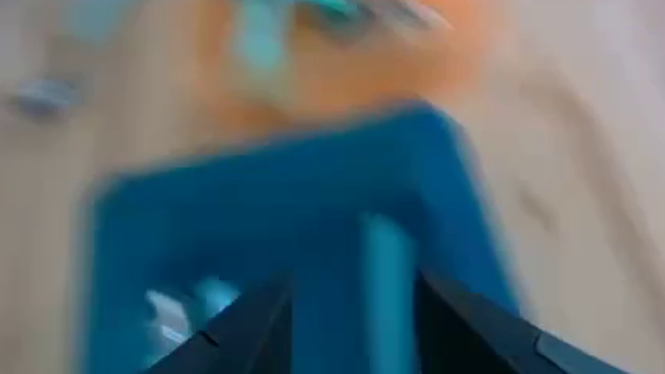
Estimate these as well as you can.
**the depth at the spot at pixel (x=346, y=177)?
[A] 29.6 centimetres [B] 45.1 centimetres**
[A] 29.6 centimetres

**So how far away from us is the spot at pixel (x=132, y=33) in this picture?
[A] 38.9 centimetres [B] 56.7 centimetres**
[A] 38.9 centimetres

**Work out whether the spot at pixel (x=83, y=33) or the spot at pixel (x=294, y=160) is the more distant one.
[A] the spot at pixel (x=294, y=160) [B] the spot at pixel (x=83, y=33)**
[B] the spot at pixel (x=83, y=33)

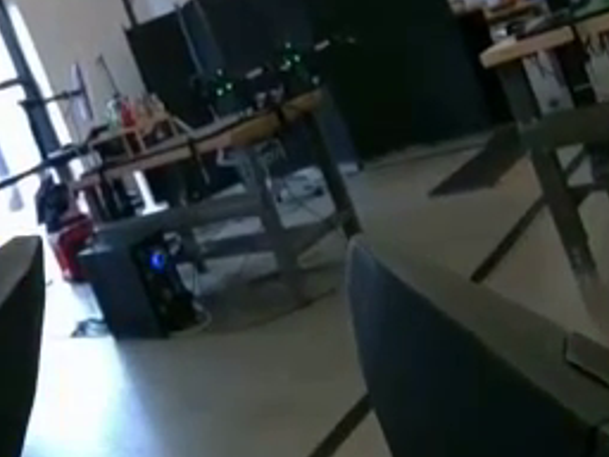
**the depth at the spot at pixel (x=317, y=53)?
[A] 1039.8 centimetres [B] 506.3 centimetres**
[B] 506.3 centimetres

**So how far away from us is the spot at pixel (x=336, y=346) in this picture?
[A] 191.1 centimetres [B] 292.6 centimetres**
[B] 292.6 centimetres

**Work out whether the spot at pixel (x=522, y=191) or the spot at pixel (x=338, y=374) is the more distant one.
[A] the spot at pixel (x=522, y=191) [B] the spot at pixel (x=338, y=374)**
[A] the spot at pixel (x=522, y=191)

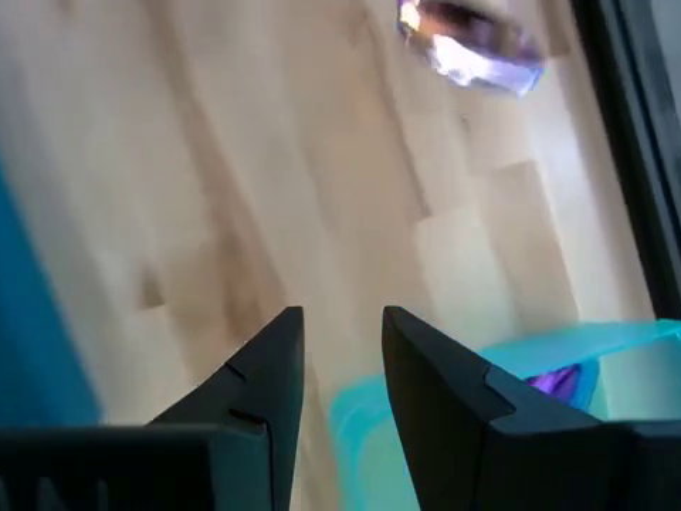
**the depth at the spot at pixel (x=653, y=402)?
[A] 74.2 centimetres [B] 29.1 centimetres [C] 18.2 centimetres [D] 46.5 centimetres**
[B] 29.1 centimetres

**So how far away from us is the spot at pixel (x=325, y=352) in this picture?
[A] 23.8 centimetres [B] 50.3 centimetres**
[A] 23.8 centimetres

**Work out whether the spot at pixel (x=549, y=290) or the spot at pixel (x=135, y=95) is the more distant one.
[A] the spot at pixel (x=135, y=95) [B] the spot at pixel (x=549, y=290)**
[B] the spot at pixel (x=549, y=290)

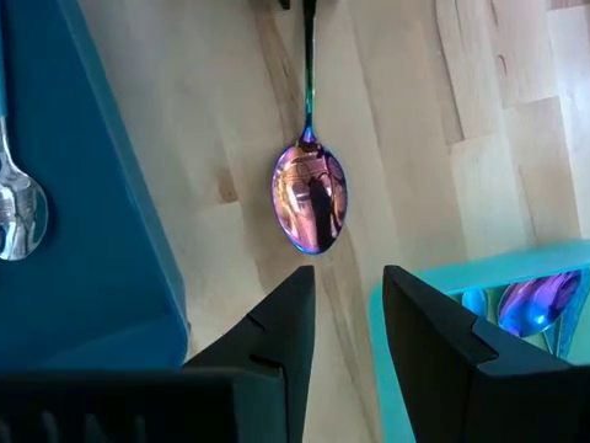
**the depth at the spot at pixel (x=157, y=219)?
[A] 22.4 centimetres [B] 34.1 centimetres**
[A] 22.4 centimetres

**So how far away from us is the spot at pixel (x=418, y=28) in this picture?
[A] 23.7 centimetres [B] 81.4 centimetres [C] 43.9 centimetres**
[A] 23.7 centimetres

